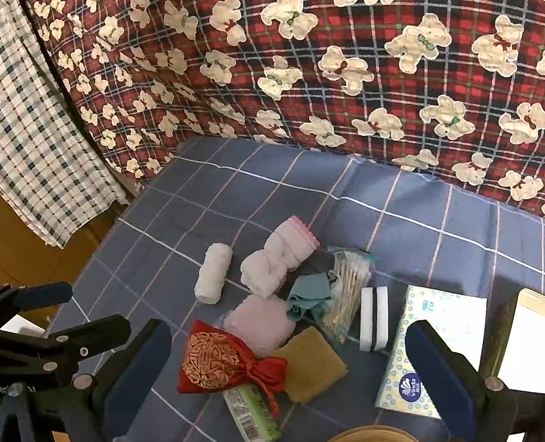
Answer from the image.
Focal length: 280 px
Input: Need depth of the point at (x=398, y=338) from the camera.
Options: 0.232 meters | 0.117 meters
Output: 0.232 meters
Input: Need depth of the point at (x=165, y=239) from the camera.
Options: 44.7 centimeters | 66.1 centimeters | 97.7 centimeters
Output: 44.7 centimeters
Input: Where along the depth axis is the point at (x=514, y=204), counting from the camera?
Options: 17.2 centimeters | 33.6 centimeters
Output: 33.6 centimeters
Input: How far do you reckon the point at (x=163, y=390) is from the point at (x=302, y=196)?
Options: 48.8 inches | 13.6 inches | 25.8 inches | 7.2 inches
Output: 13.6 inches
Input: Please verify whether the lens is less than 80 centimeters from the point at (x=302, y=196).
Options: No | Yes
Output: Yes
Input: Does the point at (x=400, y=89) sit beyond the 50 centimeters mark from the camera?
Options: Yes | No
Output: No
